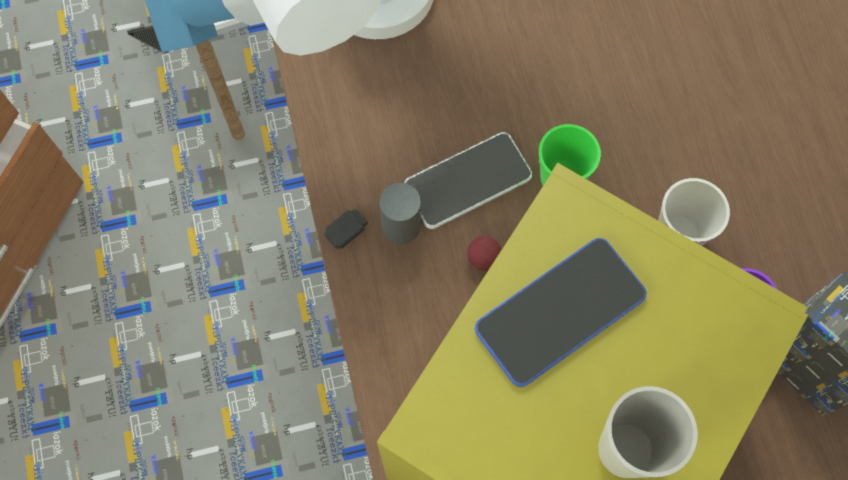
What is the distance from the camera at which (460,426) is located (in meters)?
0.87

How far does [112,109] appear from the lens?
90.43 inches

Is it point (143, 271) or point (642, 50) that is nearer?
point (642, 50)

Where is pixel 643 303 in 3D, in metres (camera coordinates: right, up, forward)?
(0.187, -0.054, 0.908)

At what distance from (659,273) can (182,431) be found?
1386mm

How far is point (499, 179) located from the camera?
1.24 meters

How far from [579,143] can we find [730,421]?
43.0cm

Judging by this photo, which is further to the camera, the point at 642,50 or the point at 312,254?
the point at 312,254

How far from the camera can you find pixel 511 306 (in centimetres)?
89.8

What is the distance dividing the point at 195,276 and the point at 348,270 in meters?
1.04

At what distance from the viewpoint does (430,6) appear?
51.74 inches

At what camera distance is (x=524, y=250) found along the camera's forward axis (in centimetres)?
92.2

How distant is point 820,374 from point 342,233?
53.6 centimetres

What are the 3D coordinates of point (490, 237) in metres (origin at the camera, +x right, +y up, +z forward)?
(0.075, 0.003, 1.194)

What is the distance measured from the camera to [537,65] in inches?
51.09

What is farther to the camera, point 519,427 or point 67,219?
point 67,219

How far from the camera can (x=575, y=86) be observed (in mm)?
1289
